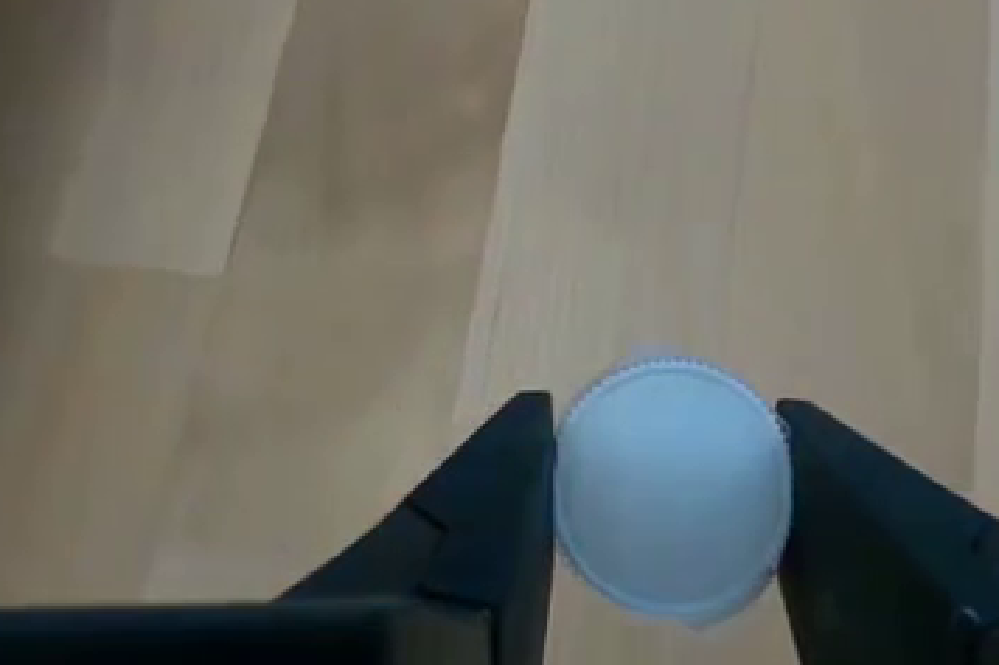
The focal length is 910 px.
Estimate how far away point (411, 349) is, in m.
0.166
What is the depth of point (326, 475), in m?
0.160
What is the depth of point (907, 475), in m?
0.082
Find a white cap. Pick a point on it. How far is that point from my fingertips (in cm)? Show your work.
Where the fingertips would meet: at (679, 444), depth ≈ 11.0 cm
White cap: at (672, 441), depth ≈ 9.6 cm
Ahead = object depth - fingertip depth = 9.6 - 11.0 = -1.4 cm
Right of the fingertips ≈ -0.2 cm
Down from the fingertips ≈ -0.3 cm
Total distance = √(ahead² + right² + down²) = √((-1.4)² + (-0.2)² + (-0.3)²) = 1.4 cm
